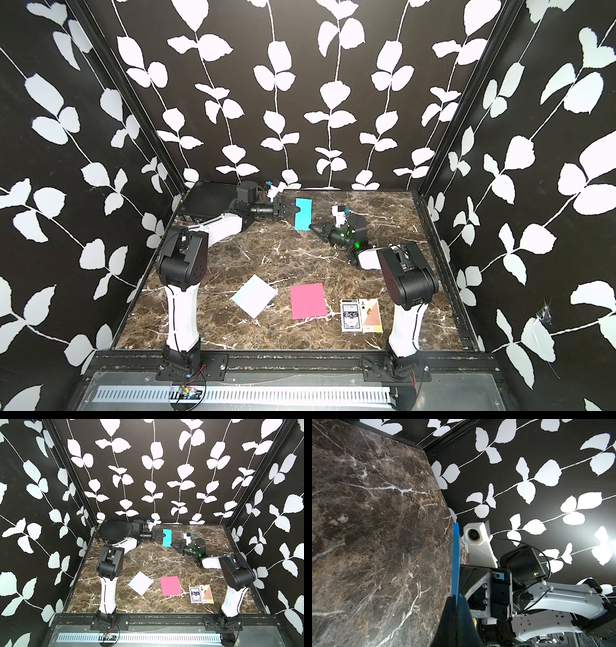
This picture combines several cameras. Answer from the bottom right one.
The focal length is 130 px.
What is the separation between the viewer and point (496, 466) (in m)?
0.602

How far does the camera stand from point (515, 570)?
24.6cm

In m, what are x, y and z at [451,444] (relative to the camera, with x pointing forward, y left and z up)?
(0.602, 0.060, 0.398)

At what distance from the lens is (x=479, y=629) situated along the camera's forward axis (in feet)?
1.745

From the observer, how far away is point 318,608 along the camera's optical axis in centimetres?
14.4

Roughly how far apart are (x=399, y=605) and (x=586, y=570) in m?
0.889

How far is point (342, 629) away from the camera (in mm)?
159

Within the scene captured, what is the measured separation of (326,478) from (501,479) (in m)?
0.606

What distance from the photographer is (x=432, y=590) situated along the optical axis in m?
0.342

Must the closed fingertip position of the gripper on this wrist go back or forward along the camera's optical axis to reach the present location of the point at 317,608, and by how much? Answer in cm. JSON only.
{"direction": "forward", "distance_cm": 4.7}

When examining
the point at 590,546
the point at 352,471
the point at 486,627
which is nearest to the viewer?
the point at 352,471

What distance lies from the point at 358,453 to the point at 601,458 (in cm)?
82.2

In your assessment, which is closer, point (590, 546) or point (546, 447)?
point (546, 447)

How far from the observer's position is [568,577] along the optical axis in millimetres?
733

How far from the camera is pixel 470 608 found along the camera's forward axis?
0.168 meters

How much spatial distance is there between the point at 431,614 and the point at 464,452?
62.4 centimetres

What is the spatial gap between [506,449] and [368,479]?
1.828ft

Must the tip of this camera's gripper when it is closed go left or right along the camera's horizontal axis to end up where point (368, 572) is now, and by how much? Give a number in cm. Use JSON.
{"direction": "left", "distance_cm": 15.4}

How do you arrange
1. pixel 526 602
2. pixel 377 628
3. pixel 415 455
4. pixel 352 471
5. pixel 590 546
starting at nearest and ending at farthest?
pixel 377 628 < pixel 352 471 < pixel 526 602 < pixel 415 455 < pixel 590 546

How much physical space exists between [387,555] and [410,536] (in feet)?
0.271

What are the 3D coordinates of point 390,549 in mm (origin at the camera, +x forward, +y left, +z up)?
(257, 152, -32)

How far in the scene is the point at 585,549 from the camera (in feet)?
2.175

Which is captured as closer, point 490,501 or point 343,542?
point 343,542

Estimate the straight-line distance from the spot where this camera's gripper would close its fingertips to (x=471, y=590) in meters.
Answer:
0.067

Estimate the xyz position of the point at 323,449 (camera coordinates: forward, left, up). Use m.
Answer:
(0.191, 0.227, 0.126)

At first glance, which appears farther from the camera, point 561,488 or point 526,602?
point 561,488

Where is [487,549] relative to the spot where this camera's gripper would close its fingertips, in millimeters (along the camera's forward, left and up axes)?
(106, -41, 24)
